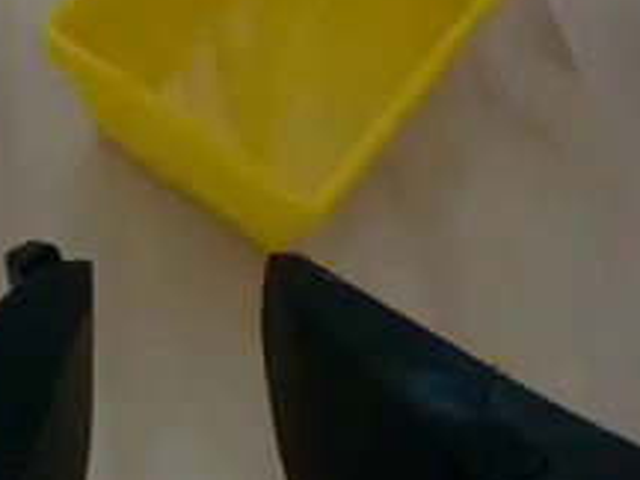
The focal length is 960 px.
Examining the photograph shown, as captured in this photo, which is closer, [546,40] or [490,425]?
[490,425]

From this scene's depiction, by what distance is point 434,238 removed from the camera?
1.260 ft

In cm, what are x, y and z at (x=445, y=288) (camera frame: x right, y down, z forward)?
(4.4, 1.7, 37.5)

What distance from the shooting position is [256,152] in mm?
381

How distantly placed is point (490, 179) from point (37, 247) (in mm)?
181

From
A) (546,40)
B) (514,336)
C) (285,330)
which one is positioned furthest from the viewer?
(546,40)

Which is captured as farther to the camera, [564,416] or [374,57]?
[374,57]

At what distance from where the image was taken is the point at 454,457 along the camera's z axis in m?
0.07

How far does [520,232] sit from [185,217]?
128 mm

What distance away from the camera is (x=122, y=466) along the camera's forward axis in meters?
0.32

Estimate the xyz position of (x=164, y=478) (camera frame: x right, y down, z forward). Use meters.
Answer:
(-0.052, 0.079, 0.323)

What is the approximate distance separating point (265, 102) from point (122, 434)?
14.5 cm

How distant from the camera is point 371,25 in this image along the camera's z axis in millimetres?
417

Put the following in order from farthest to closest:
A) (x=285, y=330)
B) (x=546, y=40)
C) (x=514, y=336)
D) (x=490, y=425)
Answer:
(x=546, y=40) > (x=514, y=336) > (x=285, y=330) > (x=490, y=425)

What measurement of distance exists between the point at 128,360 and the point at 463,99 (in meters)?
0.18

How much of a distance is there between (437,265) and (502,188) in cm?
4.6

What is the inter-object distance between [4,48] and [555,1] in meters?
0.25

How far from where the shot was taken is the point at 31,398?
0.07 m

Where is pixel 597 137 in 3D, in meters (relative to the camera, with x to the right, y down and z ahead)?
(0.109, -0.043, 0.420)

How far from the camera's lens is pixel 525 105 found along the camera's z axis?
1.385ft

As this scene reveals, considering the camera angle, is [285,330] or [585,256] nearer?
[285,330]

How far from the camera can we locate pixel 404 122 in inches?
15.98

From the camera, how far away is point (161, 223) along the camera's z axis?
364mm
